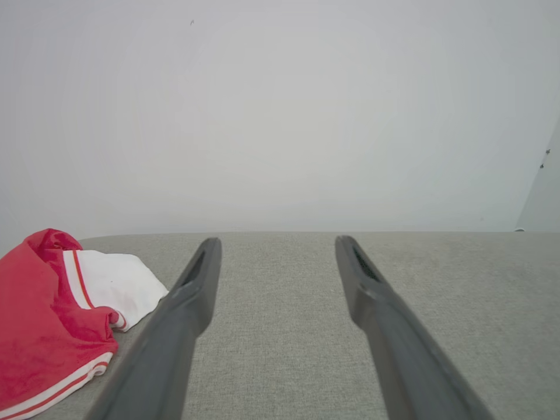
Query: Range to the point at (112, 286)? Tell me briefly.
Result: The depth is 31.2cm.
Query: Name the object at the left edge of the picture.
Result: A red and white piece of fabric
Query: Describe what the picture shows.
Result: A red and white piece of fabric lies on a grey surface in front of a plain pale wall, with two dark gripper fingers in the foreground.
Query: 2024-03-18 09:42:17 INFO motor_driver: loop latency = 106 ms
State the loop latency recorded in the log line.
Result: The loop latency recorded is 106 ms.
Query: Going by depth from the camera, is the point at (18, 306) the nearer one relative to the point at (394, 45)?
Result: yes
Query: What's the z-distance of the point at (60, 228) from the camera? Tell me briefly.
Result: It's roughly 60.2cm from the lens.
Query: Can you tell how far the point at (322, 153) is from the camera? Tell me briefly.
Result: That's 59.2cm.
